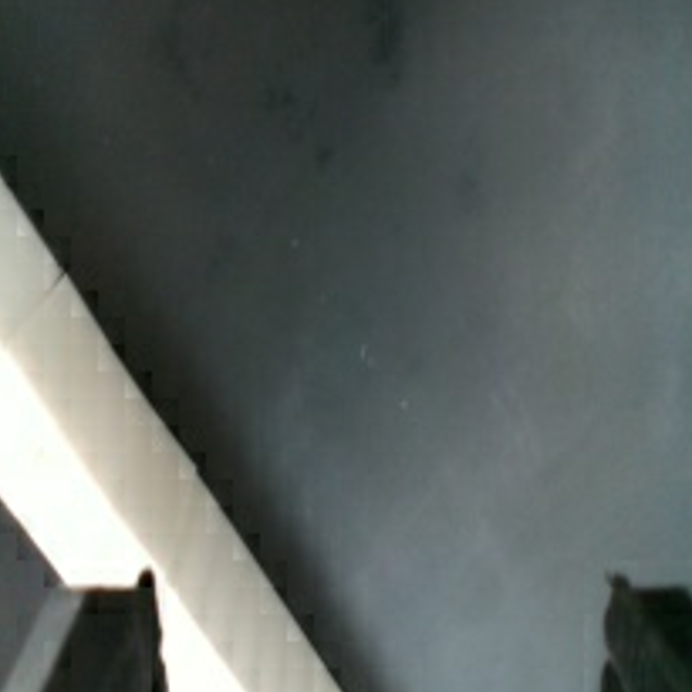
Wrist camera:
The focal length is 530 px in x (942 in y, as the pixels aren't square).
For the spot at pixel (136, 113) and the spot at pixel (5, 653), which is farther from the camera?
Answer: The spot at pixel (5, 653).
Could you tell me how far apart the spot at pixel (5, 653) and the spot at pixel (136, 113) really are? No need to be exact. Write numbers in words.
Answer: Five inches.
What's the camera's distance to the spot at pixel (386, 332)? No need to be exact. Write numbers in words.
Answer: Six inches.
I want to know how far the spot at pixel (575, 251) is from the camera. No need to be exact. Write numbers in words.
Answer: Six inches.
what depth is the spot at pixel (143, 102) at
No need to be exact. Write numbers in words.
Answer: Six inches.
